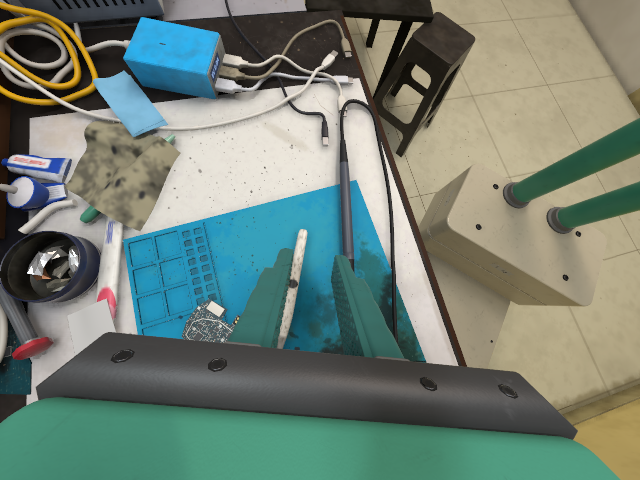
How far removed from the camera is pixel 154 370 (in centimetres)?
6.0

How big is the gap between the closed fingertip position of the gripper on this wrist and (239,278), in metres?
0.08

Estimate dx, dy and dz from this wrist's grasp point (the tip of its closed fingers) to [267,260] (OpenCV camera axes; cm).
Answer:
(-4.7, -0.1, 3.8)

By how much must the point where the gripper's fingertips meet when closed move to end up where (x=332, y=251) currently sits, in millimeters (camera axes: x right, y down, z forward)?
(19, -9, 47)

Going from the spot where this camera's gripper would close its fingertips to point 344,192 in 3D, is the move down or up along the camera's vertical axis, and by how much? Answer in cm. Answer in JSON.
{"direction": "up", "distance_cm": 7.2}

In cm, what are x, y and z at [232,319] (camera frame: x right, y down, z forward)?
(-8.2, 7.5, 22.9)

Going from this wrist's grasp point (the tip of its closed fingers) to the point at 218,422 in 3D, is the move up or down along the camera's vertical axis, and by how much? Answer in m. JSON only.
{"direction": "down", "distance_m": 0.016}

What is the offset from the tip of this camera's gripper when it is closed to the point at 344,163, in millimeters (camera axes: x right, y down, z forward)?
(33, -106, 62)

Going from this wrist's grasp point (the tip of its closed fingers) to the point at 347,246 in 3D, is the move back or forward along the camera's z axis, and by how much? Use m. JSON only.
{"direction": "forward", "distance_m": 0.038}

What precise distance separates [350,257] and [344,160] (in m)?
0.11

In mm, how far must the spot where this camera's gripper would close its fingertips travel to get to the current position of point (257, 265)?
67

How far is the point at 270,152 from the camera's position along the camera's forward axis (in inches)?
10.95

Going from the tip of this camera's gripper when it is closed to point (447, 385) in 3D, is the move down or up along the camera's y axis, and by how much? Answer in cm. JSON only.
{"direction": "down", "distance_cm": 2.0}

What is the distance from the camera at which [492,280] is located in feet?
2.54

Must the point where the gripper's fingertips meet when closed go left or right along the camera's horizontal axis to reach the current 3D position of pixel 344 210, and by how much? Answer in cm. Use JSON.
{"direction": "right", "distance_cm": 3.2}

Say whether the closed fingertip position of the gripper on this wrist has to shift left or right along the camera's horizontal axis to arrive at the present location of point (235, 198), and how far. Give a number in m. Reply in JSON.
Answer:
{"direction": "left", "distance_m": 0.084}

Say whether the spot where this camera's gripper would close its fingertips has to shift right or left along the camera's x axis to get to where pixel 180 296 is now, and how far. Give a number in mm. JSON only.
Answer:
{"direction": "left", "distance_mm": 126}

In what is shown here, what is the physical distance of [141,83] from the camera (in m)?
0.28
